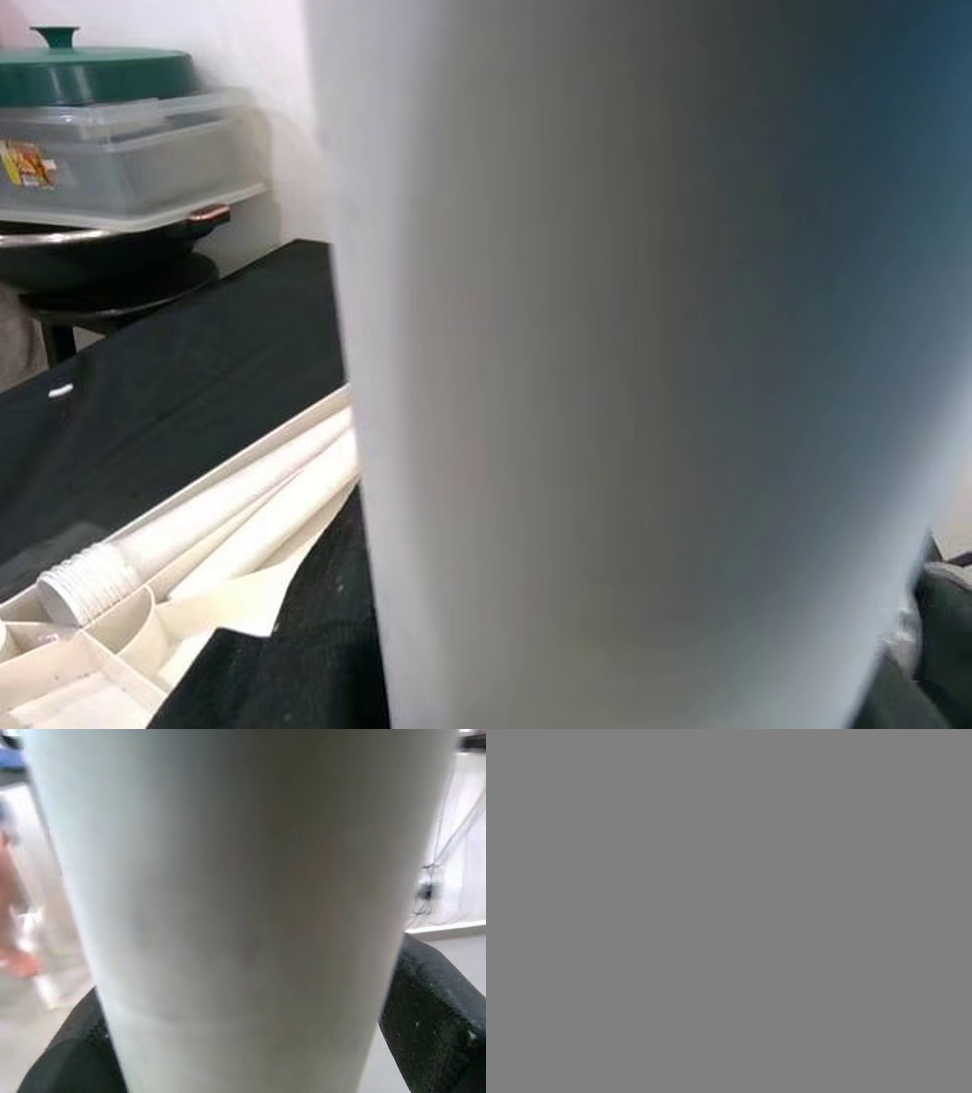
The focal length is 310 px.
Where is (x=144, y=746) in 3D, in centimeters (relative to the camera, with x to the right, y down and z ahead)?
(-1.2, -2.0, 3.6)

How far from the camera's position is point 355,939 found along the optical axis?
0.053 meters

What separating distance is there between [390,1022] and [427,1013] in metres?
0.015

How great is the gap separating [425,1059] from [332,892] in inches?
1.91

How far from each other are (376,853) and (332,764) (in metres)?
0.015

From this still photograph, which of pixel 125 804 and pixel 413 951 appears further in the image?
pixel 413 951

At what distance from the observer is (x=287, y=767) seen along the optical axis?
0.108 feet

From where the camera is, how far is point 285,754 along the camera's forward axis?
32 millimetres

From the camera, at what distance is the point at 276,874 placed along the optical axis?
3.9cm

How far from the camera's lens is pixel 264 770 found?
1.31 inches

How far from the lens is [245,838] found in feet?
0.120

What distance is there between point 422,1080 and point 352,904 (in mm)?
48

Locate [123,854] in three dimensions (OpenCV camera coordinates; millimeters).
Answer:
(-18, -8, 44)

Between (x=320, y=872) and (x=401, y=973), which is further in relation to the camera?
(x=401, y=973)

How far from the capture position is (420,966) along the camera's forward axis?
2.46 inches

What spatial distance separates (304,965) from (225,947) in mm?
13

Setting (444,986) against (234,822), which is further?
(444,986)

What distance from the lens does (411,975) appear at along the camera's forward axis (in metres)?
0.065

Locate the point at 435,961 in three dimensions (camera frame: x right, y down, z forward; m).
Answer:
(0.042, 0.011, 0.067)

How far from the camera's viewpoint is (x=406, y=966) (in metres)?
0.065
